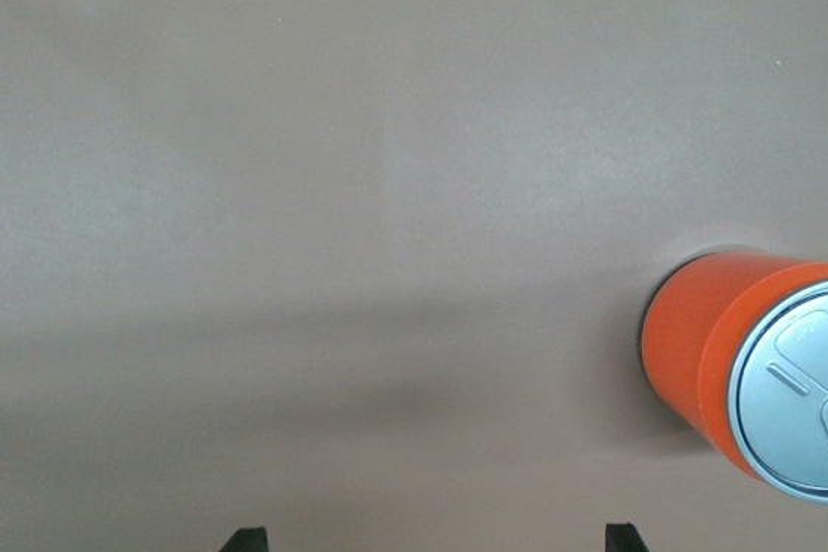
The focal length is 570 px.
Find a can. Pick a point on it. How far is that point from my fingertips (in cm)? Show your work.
Where the fingertips would meet: pixel (438, 533), depth: about 16.4 cm
Can: pixel (802, 363), depth: about 39.3 cm
Ahead = object depth - fingertip depth = 39.3 - 16.4 = 22.9 cm
Right of the fingertips: about 23.7 cm
Down from the fingertips: about -3.3 cm
Distance = sqrt(ahead^2 + right^2 + down^2) = sqrt(22.9^2 + 23.7^2 + (-3.3)^2) = 33.1 cm
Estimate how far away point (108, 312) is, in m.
0.609
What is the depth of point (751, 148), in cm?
56.0
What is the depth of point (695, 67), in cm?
54.9
